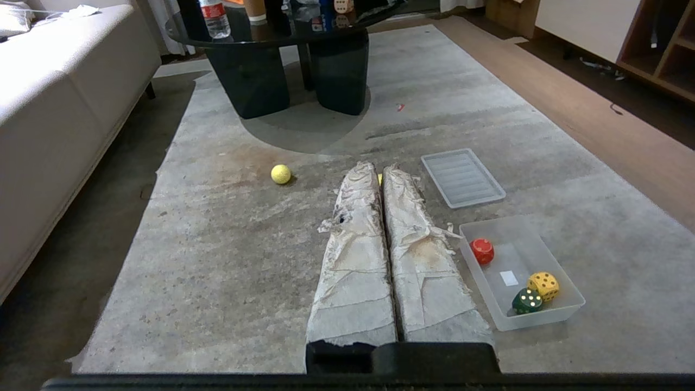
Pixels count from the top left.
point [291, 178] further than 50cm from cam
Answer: yes
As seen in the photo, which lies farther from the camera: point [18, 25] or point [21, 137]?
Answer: point [18, 25]
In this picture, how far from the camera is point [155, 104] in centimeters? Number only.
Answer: 180
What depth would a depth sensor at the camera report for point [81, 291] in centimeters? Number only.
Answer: 94
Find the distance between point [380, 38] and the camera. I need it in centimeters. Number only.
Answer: 223
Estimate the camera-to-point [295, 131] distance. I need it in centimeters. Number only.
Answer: 147
